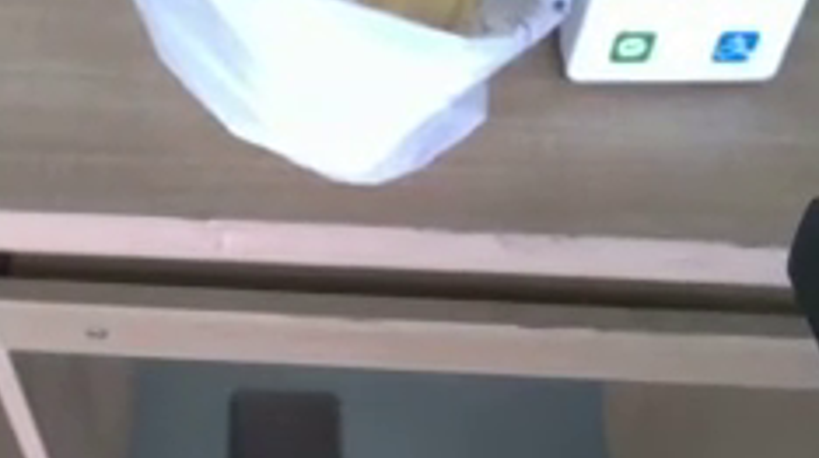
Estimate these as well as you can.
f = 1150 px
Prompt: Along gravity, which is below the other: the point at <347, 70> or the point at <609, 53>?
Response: point at <609, 53>

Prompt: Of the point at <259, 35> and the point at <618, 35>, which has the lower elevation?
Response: point at <618, 35>

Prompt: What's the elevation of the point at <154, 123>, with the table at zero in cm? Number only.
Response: 0.0

